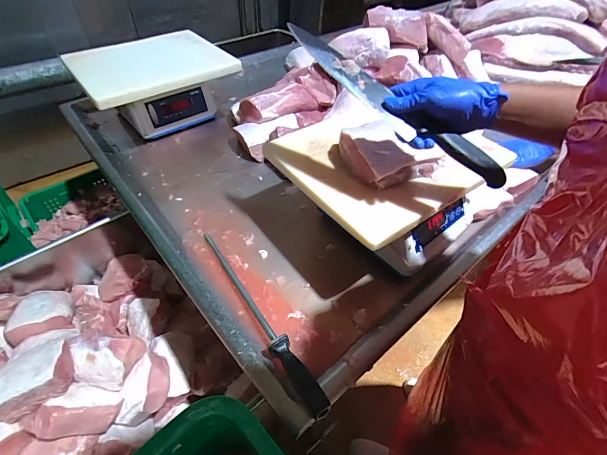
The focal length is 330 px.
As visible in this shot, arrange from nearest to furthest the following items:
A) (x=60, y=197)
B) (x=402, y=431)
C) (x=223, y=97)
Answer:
(x=402, y=431)
(x=223, y=97)
(x=60, y=197)

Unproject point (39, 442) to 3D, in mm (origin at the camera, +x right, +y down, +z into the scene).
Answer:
(-479, 391, 603)

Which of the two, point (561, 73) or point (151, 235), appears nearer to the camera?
point (151, 235)

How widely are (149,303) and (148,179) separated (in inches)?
13.21

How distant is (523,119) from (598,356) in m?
0.348

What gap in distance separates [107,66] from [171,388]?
3.202 ft

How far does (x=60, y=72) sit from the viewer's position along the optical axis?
164.3cm

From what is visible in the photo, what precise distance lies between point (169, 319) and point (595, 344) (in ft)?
3.204

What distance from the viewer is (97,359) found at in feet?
2.167

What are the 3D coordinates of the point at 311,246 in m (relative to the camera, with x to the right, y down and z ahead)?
(0.017, 0.039, 0.686)

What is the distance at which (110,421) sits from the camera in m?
0.643

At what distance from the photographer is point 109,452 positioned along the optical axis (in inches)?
25.18

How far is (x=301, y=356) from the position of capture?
0.522 metres

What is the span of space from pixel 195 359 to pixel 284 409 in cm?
42.8

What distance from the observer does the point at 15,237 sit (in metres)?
0.922

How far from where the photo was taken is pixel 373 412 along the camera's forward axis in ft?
4.000

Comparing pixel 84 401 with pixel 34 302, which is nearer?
pixel 84 401

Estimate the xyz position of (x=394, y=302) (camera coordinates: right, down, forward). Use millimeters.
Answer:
(162, 132, 589)

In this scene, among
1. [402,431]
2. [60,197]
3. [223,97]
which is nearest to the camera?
[402,431]

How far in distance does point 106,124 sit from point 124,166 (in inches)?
10.43

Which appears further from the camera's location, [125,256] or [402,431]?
[125,256]

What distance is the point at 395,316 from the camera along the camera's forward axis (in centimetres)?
56.3

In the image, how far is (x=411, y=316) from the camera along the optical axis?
22.18 inches
